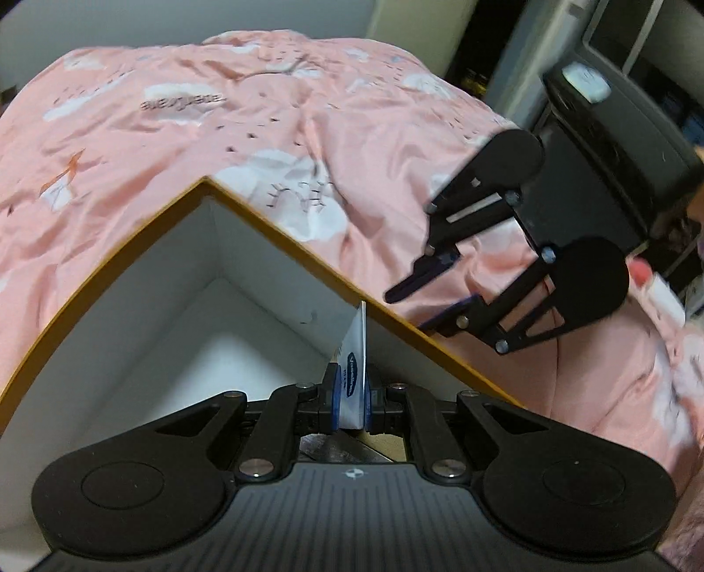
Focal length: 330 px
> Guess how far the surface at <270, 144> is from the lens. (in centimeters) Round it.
about 38 centimeters
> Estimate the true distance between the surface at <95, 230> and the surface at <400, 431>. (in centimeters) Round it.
about 35 centimeters
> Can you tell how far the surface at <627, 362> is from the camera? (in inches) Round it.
about 9 inches
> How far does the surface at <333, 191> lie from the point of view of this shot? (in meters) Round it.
about 0.40 meters
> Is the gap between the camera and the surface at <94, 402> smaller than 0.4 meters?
yes
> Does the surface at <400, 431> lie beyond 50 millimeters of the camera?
yes
